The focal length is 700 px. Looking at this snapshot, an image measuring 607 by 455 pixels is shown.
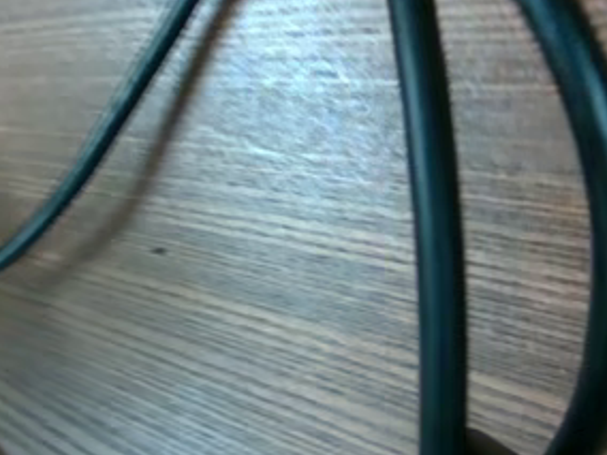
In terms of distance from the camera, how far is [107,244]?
6.75 inches

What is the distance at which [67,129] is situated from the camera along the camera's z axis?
17.9 cm

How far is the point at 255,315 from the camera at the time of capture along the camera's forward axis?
148 mm

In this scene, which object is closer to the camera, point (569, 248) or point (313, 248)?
point (569, 248)

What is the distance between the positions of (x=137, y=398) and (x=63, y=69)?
0.294 ft

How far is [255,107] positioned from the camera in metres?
0.146

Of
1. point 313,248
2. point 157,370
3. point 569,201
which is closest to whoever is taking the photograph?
point 569,201

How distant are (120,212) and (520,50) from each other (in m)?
0.097

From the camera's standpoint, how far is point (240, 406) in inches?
5.95

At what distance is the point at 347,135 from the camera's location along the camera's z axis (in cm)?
13.5

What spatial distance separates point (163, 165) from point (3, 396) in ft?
0.314

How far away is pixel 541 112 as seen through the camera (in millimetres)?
118

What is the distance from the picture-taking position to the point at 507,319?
4.80 inches

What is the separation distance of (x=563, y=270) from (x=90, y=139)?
105 mm

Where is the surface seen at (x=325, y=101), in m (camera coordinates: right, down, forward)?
(0.004, -0.025, 0.138)

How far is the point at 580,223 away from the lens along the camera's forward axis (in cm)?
11.6

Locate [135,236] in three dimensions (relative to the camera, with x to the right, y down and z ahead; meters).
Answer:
(-0.041, 0.002, 0.166)

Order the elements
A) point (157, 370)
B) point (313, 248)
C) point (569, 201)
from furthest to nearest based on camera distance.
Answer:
point (157, 370) → point (313, 248) → point (569, 201)

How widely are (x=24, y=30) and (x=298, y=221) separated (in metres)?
0.106

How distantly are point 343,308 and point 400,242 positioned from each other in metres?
0.018

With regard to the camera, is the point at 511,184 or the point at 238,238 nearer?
the point at 511,184

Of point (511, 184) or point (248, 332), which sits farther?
point (248, 332)

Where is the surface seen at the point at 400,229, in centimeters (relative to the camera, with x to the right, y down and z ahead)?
(1.7, 0.0, 13.1)
